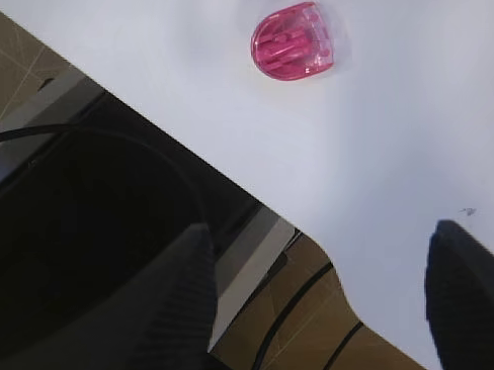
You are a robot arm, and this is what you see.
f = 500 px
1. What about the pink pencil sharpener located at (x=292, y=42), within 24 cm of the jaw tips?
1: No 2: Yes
2
